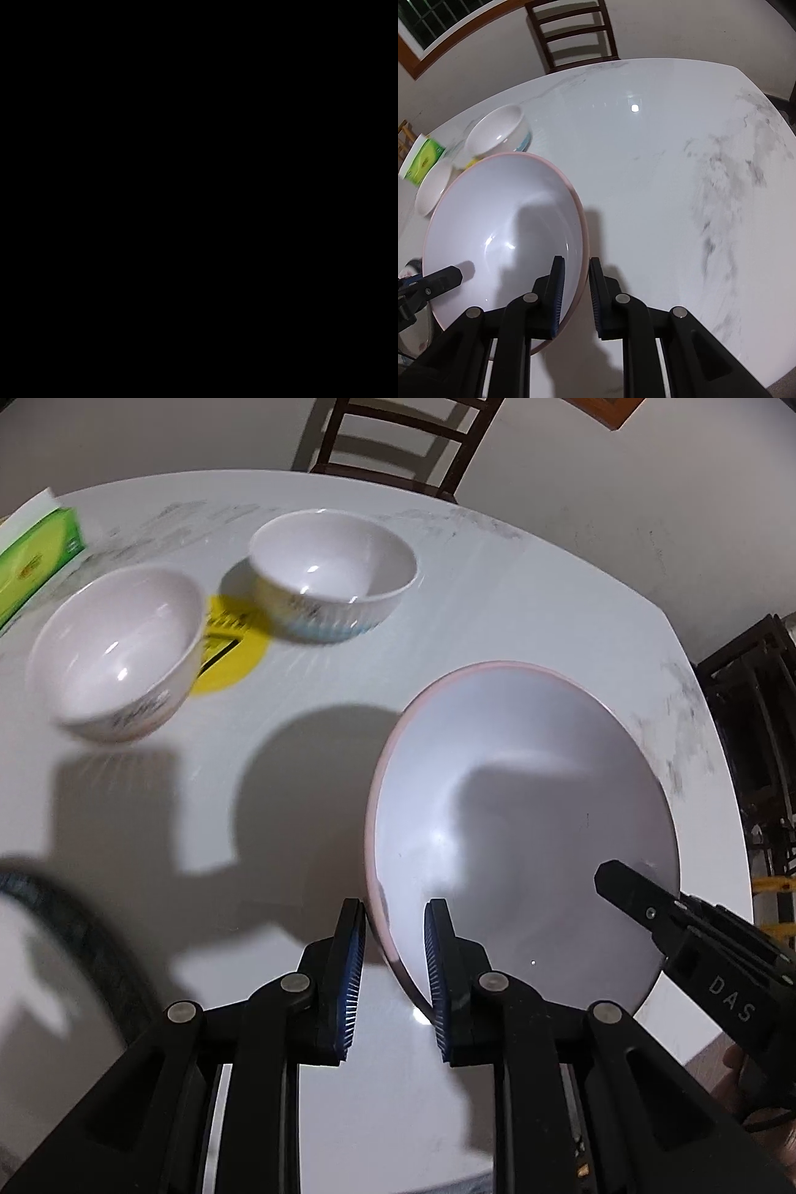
straight-line distance the bowl seen at (505, 232) to pixel (658, 103) (cm): 31.1
closest to lens, pixel (499, 114) or the bowl seen at (505, 232): bowl seen at (505, 232)
pixel (596, 220) ↔ pixel (469, 300) distance (cm): 16.2
pixel (469, 300) range from camera (cm): 12.6
more distant: pixel (673, 225) or pixel (520, 130): pixel (520, 130)
pixel (596, 220) depth from viewpoint (cm): 21.6
real distance pixel (499, 114) to pixel (520, 130) (cm): 8.9
